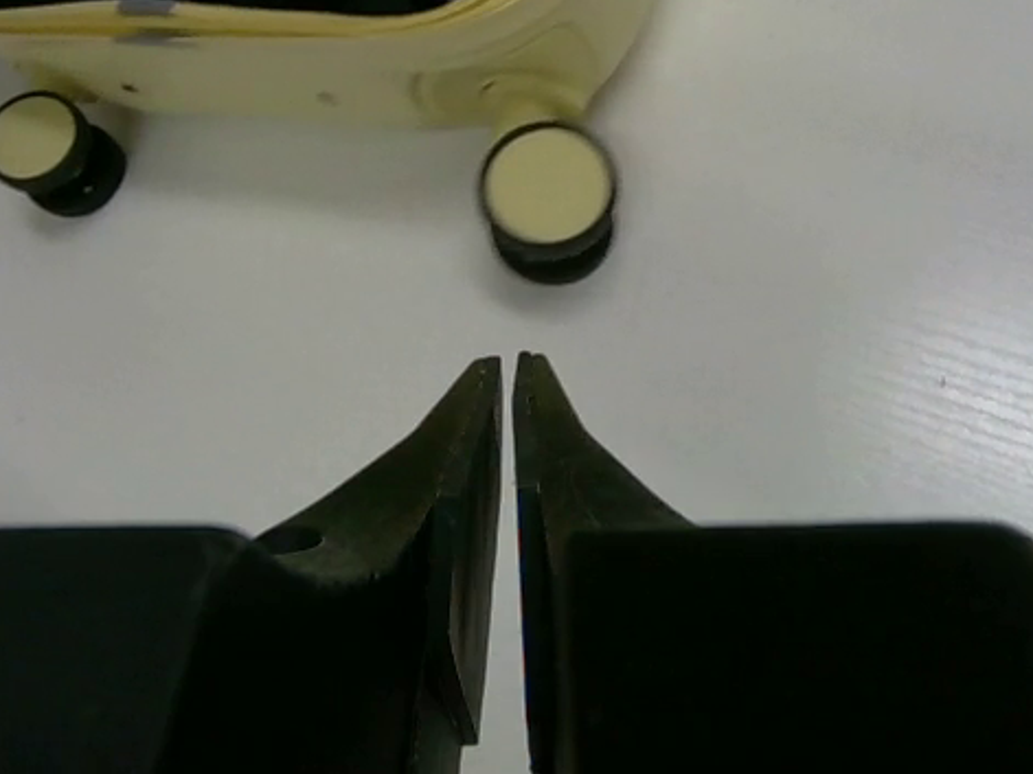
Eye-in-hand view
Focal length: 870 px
If the wrist camera were aimed at the black-and-cream wheel at <40, 148>, which way should it pan to aim at the cream-faced wheel at <547, 196>, right or left?
Right
After turning the printed photo 180 degrees, which side of the black-and-cream wheel at <40, 148> is the cream-faced wheel at <547, 196> on, right or left?
Left
